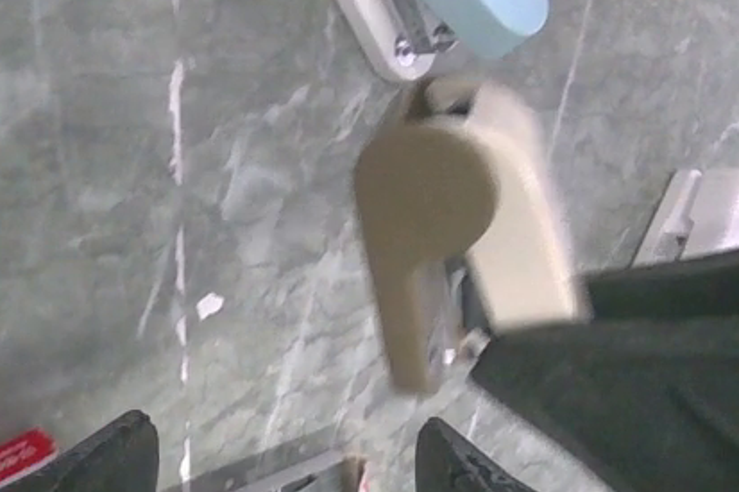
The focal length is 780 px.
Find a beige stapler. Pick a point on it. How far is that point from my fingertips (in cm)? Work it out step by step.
Where the fingertips would meet: pixel (282, 430), depth ≈ 14.9 cm
Beige stapler: pixel (457, 199), depth ≈ 13.4 cm
Forward = object depth - fingertip depth = 13.4 - 14.9 = -1.5 cm
Right of the fingertips ≈ 3.1 cm
Down from the fingertips ≈ -4.2 cm
Straight-line distance = sqrt(forward^2 + right^2 + down^2) = sqrt((-1.5)^2 + 3.1^2 + (-4.2)^2) = 5.4 cm
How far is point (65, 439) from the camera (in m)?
0.19
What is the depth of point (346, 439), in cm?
26.0
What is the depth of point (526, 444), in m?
0.34
